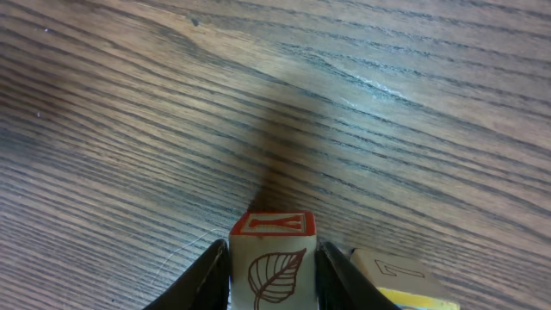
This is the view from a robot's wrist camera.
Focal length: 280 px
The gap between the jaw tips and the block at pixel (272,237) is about 1.3 cm.
